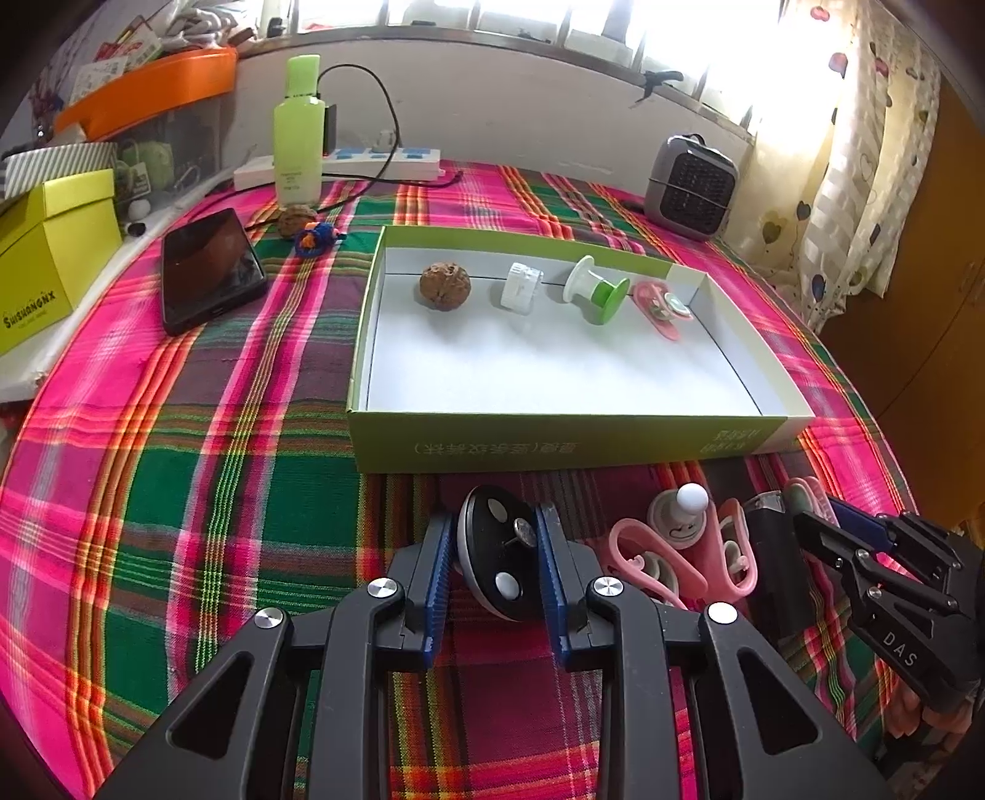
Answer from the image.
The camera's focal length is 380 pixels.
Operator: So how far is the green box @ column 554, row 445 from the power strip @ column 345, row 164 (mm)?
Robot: Roughly 399mm.
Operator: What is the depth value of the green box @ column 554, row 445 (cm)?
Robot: About 13.7cm.
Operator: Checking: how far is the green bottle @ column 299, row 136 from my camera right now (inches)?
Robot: About 9.0in.
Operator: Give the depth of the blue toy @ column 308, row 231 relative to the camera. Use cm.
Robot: 22.1cm.
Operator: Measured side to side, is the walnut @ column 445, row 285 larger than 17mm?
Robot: Yep.
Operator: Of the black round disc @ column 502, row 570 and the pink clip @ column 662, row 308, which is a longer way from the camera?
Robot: The pink clip is deeper.
